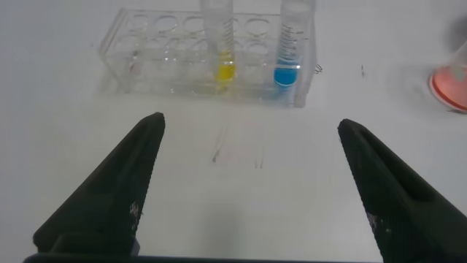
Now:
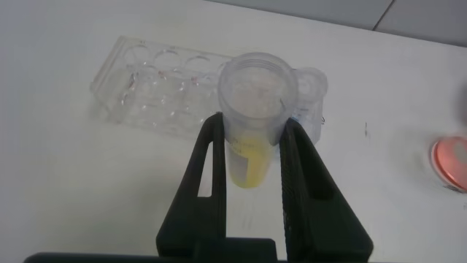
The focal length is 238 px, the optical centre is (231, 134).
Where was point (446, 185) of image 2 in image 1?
[449, 109]
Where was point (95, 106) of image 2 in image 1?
[104, 80]
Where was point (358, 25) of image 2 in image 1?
out of view
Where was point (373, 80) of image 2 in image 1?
[364, 29]
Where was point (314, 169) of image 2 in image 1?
on the gripper
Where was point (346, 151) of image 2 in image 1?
[346, 90]
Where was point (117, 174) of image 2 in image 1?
hidden
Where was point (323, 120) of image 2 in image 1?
[320, 68]
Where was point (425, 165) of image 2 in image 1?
[425, 94]
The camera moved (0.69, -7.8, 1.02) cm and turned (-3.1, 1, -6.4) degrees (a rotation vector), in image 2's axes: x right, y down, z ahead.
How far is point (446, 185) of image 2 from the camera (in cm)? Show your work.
Match in image 1: (449, 109)
Lens distortion: small
With the camera's turn undone = (449, 109) rotated by (3.1, -1, 6.4) degrees = (445, 120)
Shift in y = 120 - 185 = -65 px
Pixels from centre = 120 - 134 = -14 px
Depth = (focal length * move down - pixels from centre * move ahead) / shift = (238 * (-7.8) - (-14) * 1.02) / (-65) = (-1856.4 - (-14.28)) / (-65) = -1842.12 / (-65) = 28.3 cm
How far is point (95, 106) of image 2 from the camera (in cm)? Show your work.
Match in image 1: (104, 80)
Lens distortion: small
With the camera's turn undone = (104, 80) rotated by (3.1, -1, 6.4) degrees = (104, 51)
Shift in y = 51 - 106 = -55 px
Pixels from centre = 51 - 134 = -83 px
Depth = (focal length * move down - pixels from centre * move ahead) / shift = (238 * (-7.8) - (-83) * 1.02) / (-55) = (-1856.4 - (-84.66)) / (-55) = -1771.74 / (-55) = 32.2 cm
